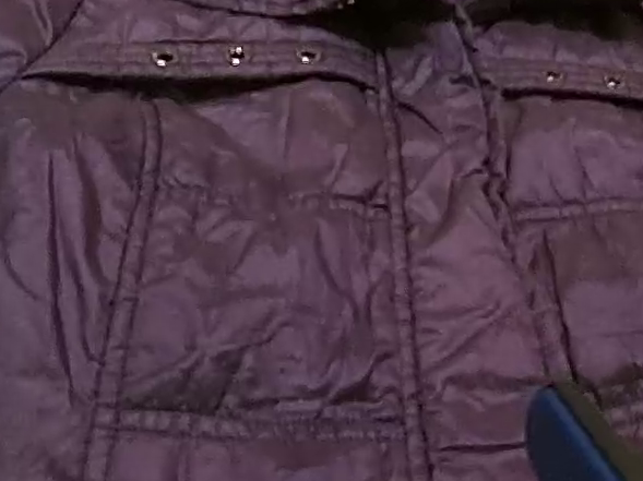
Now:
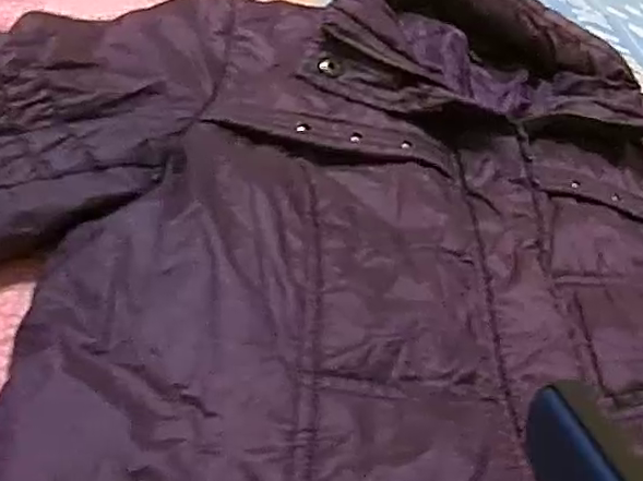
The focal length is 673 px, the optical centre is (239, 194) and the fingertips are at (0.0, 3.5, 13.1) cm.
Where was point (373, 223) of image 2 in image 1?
[242, 171]
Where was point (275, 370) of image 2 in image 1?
[58, 407]
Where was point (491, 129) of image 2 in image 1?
[422, 16]
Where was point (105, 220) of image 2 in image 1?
out of view
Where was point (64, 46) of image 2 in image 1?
out of view
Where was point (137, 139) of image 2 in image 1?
out of view
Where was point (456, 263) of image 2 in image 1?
[358, 212]
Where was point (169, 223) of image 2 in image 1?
out of view
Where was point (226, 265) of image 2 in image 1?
[1, 269]
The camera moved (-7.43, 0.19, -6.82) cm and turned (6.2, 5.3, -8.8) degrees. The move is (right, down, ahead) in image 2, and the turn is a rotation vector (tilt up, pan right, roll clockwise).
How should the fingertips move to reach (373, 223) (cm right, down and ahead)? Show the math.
Same point in image 1: (242, 171)
Lens distortion: small
Without the rotation = (242, 171) rotated by (-6.2, -5.3, 8.8) degrees = (178, 240)
Shift in x = 178 - 373 = -195 px
Pixels from centre = 178 - 239 = -61 px
Depth = (focal length * move right - pixels from centre * move ahead) / shift = (673 * (-7.43) - (-61) * (-6.82)) / (-195) = (-5000.39 - 416.02) / (-195) = -5416.41 / (-195) = 27.8 cm
Right of the camera = (x - centre x) * depth / focal length = (373 - 239) * 27.8 / 673 = 5.5 cm
Down from the camera = (y - centre y) * depth / focal length = (223 - 194) * 27.8 / 673 = 1.2 cm
Offset = (right, down, depth) - fingertips = (5.5, 1.2, 27.8) - (0.0, 3.5, 13.1) = (5.5, -2.3, 14.7) cm
Would the fingertips close on that exact spot? no
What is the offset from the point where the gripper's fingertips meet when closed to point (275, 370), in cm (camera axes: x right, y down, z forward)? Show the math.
Same point in image 1: (58, 407)
Lens distortion: noticeable, but triangulation still works here
Without the rotation = (58, 407) rotated by (-6.2, -5.3, 8.8) degrees = (-58, 461)
Shift in x = -58 - 275 = -333 px
Pixels from centre = -58 - 239 = -297 px
Depth = (focal length * move right - pixels from centre * move ahead) / shift = (673 * (-7.43) - (-297) * (-6.82)) / (-333) = (-5000.39 - 2025.54) / (-333) = -7025.93 / (-333) = 21.1 cm
Right of the camera ~ 1.1 cm
Down from the camera ~ 5.7 cm
Offset = (right, down, depth) - fingertips = (1.1, 5.7, 21.1) - (0.0, 3.5, 13.1) = (1.1, 2.2, 8.0) cm
Would the fingertips close on that exact spot? no
